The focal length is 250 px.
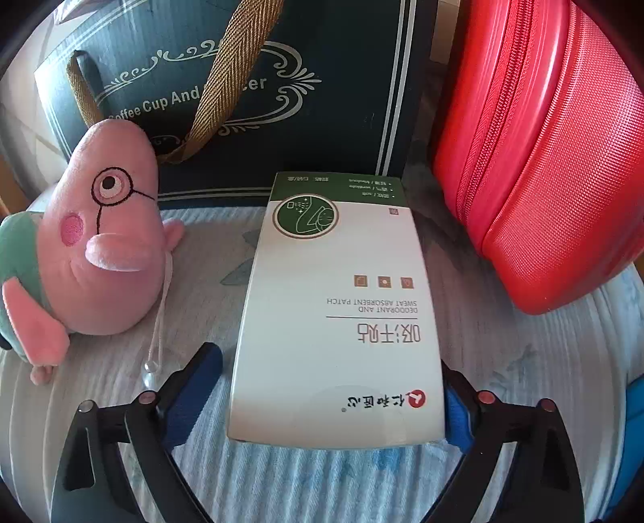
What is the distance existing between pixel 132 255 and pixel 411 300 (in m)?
0.112

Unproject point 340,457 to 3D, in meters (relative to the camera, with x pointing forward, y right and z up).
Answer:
(0.088, 0.010, -0.081)

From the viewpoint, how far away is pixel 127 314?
0.102m

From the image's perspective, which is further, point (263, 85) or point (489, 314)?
point (489, 314)

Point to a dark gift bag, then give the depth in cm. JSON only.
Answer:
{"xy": [242, 89], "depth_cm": 9.1}

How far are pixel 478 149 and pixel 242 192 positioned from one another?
14.8cm

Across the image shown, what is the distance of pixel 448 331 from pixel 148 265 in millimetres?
153

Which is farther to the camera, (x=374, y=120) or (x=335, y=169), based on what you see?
(x=335, y=169)

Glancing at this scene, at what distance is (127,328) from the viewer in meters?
0.111

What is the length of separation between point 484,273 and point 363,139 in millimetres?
117

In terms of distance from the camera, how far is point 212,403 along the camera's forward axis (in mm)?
100

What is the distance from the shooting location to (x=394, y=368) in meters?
0.080

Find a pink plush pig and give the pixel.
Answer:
(101, 246)

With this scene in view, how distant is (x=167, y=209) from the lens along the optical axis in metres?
0.171

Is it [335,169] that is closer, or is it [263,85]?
[263,85]

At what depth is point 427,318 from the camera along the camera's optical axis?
0.089 metres

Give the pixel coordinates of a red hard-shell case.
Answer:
(543, 141)

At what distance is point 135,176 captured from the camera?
0.320ft

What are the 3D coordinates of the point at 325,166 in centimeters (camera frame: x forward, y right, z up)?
(13.9, 0.5, 6.5)

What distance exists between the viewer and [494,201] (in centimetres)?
9.5
